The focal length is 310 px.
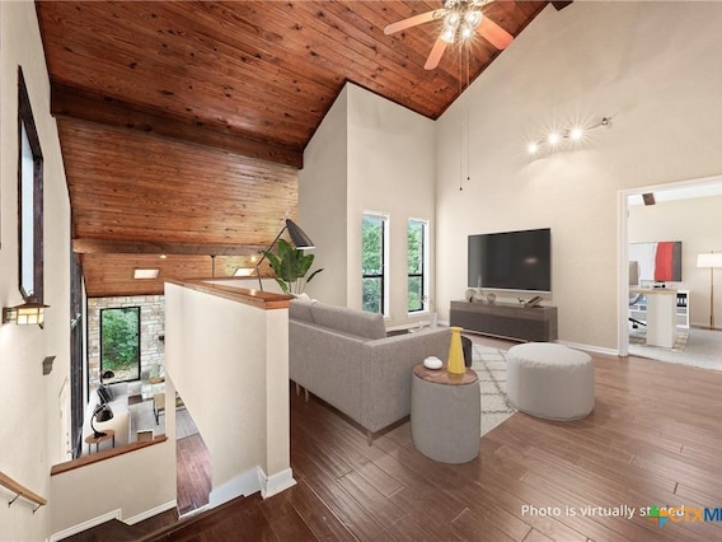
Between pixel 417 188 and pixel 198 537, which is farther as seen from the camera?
pixel 417 188

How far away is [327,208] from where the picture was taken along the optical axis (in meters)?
5.49

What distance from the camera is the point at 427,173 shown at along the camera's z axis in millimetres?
6583

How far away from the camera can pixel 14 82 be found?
6.14 feet

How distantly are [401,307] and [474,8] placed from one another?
445 cm

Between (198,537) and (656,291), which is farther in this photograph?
(656,291)

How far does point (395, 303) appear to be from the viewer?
19.5ft

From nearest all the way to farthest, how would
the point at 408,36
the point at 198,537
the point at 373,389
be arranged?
the point at 198,537 < the point at 373,389 < the point at 408,36

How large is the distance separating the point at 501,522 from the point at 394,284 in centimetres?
445

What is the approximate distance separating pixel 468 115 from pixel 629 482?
603 cm

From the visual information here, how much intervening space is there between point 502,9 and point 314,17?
308 centimetres

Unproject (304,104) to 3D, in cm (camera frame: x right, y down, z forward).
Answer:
(-95, -274, 510)

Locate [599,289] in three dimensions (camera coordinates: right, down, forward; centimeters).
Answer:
(343, 27, 467)

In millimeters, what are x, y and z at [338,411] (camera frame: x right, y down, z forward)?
(-211, 1267, 2802)

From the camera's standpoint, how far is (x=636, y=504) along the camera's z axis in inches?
68.4

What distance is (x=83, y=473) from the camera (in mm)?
3118

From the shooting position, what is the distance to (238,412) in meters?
2.22

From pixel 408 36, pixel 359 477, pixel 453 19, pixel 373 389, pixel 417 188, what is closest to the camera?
pixel 359 477

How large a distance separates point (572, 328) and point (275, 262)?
491 cm

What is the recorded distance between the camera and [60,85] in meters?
3.51

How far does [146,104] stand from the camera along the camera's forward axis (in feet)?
13.3

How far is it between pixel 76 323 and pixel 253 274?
3371 millimetres

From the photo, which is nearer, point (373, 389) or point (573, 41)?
point (373, 389)
